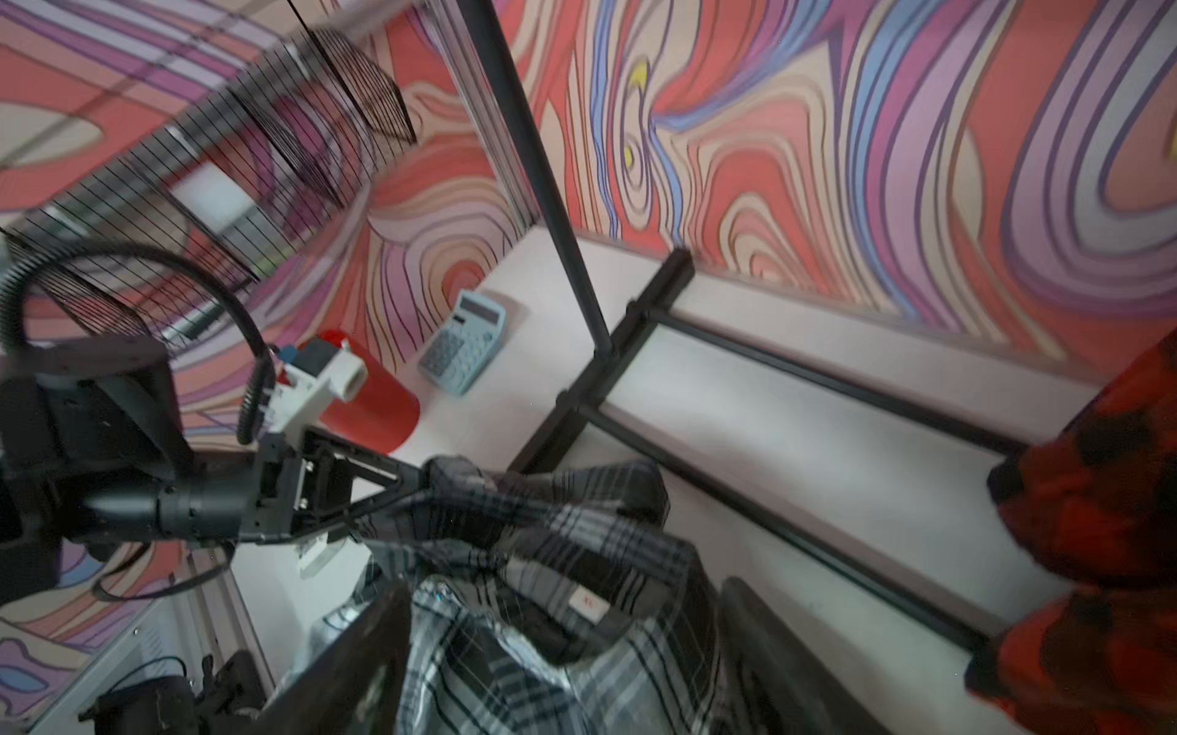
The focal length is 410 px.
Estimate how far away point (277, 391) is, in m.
0.334
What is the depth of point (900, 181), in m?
0.408
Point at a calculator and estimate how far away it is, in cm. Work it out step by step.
Position in the image: (465, 340)
Edge pixels: (438, 387), (493, 300)
Size in pixels = sqrt((493 - 438)**2 + (387 - 300)**2) = 103 px
Real size ~ 15.2 cm
Distance = focal length * real size / size in pixels = 410 * 15.2 / 103 = 60.5 cm
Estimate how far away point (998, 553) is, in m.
0.334
